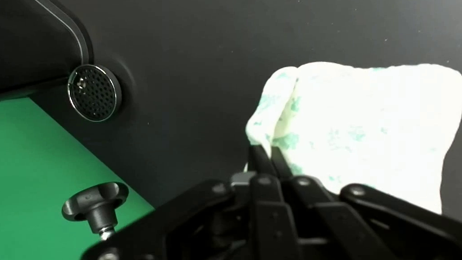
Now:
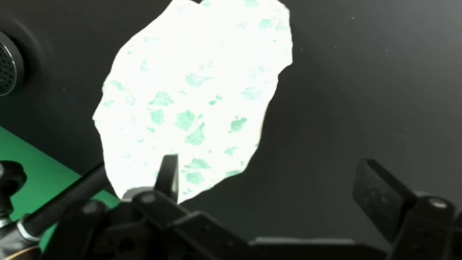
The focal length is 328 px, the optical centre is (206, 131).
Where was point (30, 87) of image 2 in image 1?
[119, 117]
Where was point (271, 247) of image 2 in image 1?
on the gripper
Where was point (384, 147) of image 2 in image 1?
hidden
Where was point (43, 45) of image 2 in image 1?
[139, 85]
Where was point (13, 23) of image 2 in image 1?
[118, 63]
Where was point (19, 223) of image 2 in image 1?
hidden
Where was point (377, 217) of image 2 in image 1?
on the gripper
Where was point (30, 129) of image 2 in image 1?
[108, 151]
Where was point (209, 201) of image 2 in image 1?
hidden
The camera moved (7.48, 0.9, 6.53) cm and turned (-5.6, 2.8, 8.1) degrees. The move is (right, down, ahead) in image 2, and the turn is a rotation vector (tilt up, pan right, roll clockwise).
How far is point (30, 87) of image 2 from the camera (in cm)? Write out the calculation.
Match in image 1: (119, 117)
Lens distortion: small
With the camera's turn undone = (119, 117) rotated by (5.6, -2.8, -8.1) degrees = (98, 98)
Shift in x = 98 - 30 = 68 px
Pixels from centre = 98 - 206 = -108 px
Depth = (focal length × move right - pixels from centre × move ahead) / shift = (328 × 7.48 - (-108) × 6.53) / 68 = (2453.44 - (-705.24)) / 68 = 3158.68 / 68 = 46.5 cm
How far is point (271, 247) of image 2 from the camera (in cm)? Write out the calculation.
Match in image 1: it moves with the camera, so can't triangulate
Depth by eye ≈ 9.1 cm
